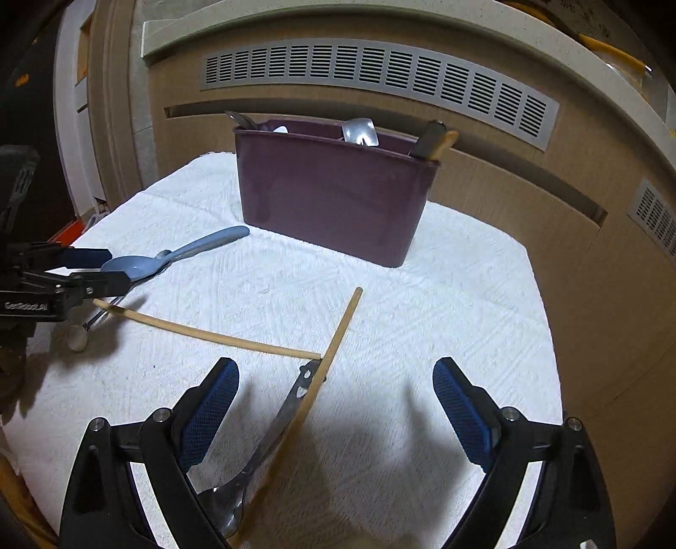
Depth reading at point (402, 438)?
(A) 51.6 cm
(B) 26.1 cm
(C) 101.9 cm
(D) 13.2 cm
(D)

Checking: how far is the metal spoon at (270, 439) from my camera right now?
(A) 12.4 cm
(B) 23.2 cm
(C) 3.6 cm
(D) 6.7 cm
(A)

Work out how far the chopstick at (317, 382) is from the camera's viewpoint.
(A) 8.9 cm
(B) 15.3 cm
(B)

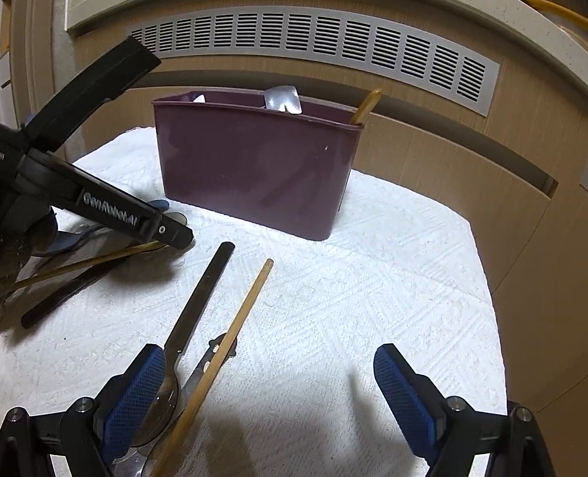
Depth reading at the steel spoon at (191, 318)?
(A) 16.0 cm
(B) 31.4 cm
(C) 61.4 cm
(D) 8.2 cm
(A)

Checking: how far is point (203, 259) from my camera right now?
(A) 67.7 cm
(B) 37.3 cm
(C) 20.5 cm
(C)

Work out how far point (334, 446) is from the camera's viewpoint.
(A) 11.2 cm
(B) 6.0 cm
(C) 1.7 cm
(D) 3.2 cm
(A)

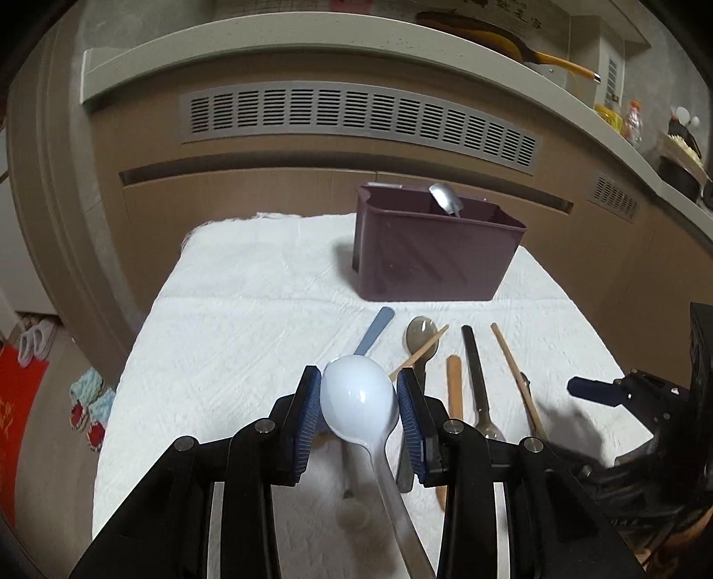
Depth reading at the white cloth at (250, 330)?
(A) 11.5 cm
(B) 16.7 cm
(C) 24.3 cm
(C)

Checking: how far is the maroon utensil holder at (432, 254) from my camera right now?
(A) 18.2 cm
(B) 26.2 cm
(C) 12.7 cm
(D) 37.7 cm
(B)

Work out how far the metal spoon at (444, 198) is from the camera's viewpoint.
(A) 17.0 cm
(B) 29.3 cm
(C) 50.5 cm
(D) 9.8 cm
(B)

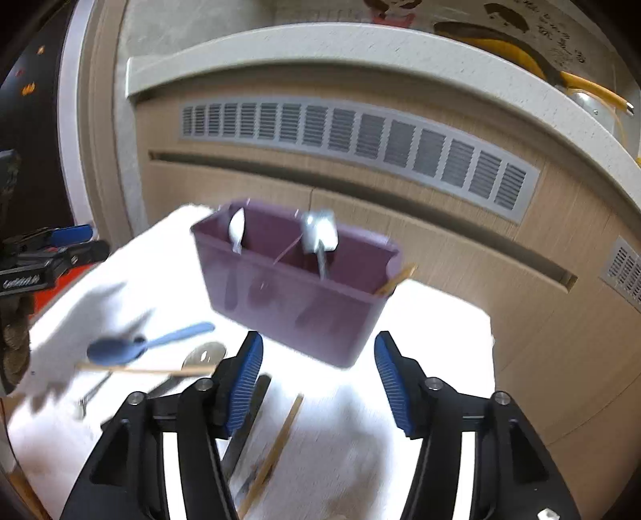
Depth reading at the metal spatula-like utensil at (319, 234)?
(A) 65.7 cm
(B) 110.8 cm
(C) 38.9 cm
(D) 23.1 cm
(D)

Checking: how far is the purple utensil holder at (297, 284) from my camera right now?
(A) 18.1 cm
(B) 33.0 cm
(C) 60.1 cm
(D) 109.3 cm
(A)

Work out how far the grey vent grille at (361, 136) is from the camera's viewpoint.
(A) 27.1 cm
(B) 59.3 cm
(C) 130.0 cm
(A)

